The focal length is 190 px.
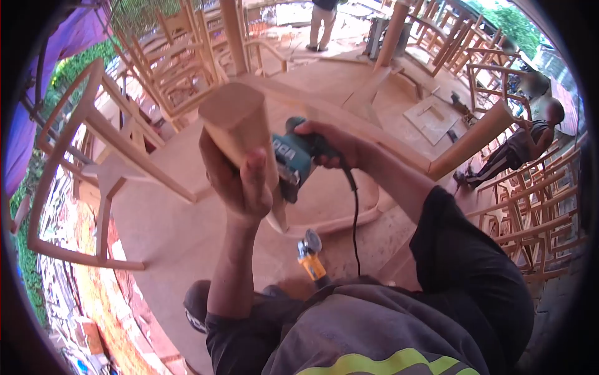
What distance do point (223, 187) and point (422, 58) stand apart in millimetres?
2196

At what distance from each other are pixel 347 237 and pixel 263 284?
0.400 m

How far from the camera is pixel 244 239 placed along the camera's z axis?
0.769ft

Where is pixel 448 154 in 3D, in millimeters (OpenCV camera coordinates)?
(340, -70, 340)

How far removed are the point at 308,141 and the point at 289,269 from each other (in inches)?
22.68

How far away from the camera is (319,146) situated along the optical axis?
0.333m

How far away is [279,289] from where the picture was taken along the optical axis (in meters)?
0.654

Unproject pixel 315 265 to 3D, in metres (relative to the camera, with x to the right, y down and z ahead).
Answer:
(0.057, 0.303, 0.672)

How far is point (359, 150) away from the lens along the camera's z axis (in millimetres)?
326

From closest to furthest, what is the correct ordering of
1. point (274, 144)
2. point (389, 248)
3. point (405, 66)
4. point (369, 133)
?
point (274, 144) → point (369, 133) → point (389, 248) → point (405, 66)

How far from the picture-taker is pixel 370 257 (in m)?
0.744

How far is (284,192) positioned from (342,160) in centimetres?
11.6

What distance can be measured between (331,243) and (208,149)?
2.314 ft

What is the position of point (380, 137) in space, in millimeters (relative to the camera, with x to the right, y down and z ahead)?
(206, -123, 457)

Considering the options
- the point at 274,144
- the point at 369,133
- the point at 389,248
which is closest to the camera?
the point at 274,144

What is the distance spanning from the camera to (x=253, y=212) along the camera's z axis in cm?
19.4

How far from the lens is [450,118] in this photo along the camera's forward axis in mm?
1057

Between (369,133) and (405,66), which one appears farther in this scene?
(405,66)

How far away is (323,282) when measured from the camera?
2.249 ft

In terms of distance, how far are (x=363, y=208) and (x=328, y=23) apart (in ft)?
9.197

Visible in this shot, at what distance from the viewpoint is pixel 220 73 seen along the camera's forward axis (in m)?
1.374

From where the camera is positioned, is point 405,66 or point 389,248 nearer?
point 389,248

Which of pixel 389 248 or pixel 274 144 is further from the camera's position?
pixel 389 248
